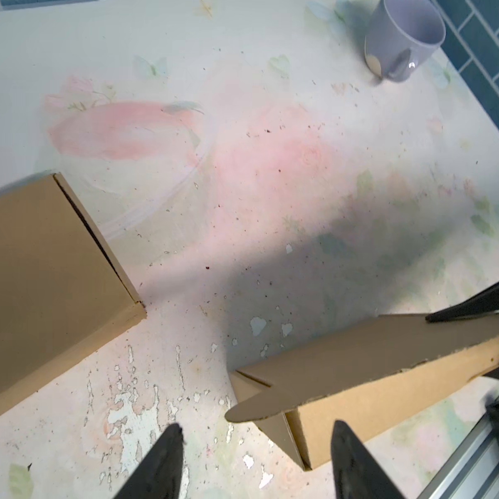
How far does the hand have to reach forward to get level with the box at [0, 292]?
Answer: Roughly 0.140 m.
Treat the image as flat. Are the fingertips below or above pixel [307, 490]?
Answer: Above.
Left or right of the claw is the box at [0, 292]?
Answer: Left.
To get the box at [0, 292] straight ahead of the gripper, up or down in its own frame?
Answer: Down.
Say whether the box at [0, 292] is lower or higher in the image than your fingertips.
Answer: Higher.
